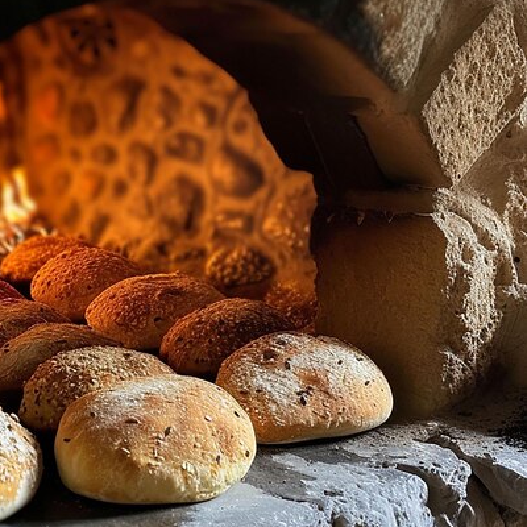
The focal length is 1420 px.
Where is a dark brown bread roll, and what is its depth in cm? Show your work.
Position in the image: (148, 307)
Opposite edges: (90, 324), (216, 289)
Size in pixels = √((216 − 90)² + (324 − 289)²) = 131 px
True size ≈ 12.1 cm
Depth = focal length × true size / size in pixels = 1420 × 12.1 / 131 = 131.2 cm
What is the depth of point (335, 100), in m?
1.171
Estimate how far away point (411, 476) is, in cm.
108.5
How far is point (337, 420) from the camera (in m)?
1.120
